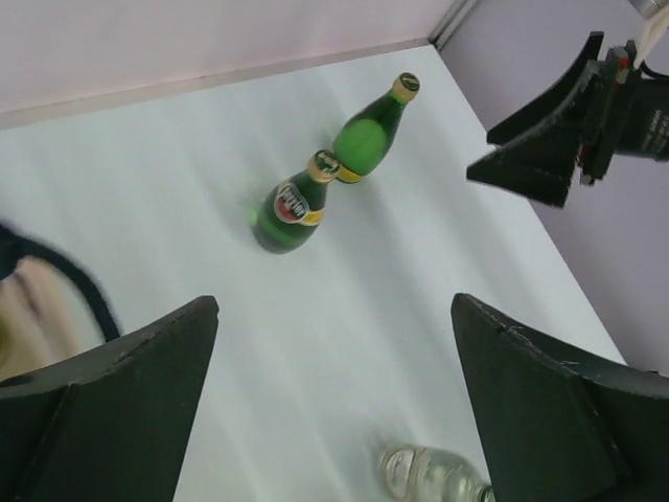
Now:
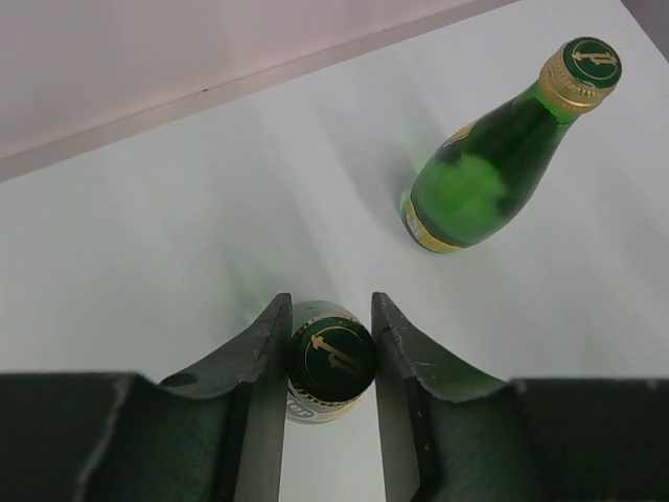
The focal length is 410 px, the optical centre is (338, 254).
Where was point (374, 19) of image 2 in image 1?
[308, 51]
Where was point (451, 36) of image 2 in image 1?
[351, 67]
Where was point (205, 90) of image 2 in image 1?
[207, 79]
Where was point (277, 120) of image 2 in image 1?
[253, 102]
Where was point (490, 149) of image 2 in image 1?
[374, 117]
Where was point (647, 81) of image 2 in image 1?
[454, 106]
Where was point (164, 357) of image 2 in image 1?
[194, 226]
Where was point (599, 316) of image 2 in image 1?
[428, 222]
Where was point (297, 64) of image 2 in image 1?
[263, 71]
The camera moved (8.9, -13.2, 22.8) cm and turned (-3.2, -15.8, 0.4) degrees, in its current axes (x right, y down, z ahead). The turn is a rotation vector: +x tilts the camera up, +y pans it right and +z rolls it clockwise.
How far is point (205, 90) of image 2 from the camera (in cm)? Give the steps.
In image 1: (207, 79)
Lens distortion: small
Corrected for the turn = (207, 79) rotated by (3.2, 15.8, -0.4) degrees = (321, 61)
Parallax in x = 321 - 205 = 116 px
Pixels from centre = 321 - 338 = -17 px
Depth = (focal length * move right - pixels from centre * move ahead) / parallax = (410 * 8.9 - (-17) * 22.8) / 116 = (3649 - (-387.6)) / 116 = 4036.6 / 116 = 34.8 cm
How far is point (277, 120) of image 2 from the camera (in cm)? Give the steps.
In image 1: (253, 102)
Lens distortion: small
Corrected for the turn = (253, 102) rotated by (3.2, 15.8, -0.4) degrees = (366, 79)
Parallax in x = 366 - 277 = 89 px
Pixels from centre = 366 - 338 = 28 px
Depth = (focal length * move right - pixels from centre * move ahead) / parallax = (410 * 8.9 - 28 * 22.8) / 89 = (3649 - 638.4) / 89 = 3010.6 / 89 = 33.8 cm
